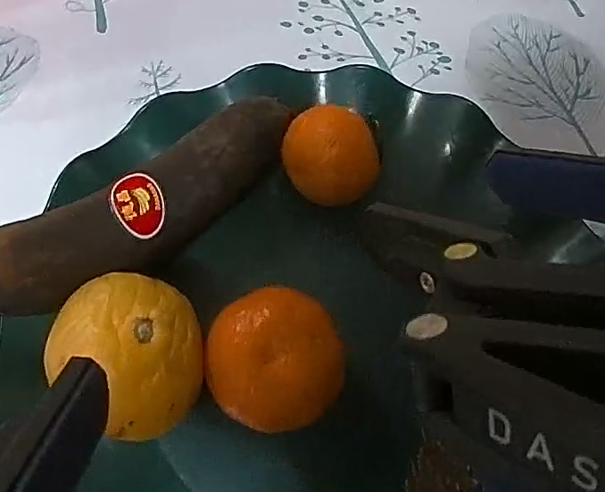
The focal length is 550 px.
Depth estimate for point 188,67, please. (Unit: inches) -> 10.4 inches
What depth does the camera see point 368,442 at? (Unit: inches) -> 7.4 inches
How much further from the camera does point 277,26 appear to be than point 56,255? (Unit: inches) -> 4.6 inches
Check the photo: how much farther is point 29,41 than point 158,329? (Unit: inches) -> 4.3 inches
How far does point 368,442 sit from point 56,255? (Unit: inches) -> 4.9 inches
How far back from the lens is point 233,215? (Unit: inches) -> 8.7 inches
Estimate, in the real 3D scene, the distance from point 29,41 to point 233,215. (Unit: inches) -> 6.6 inches
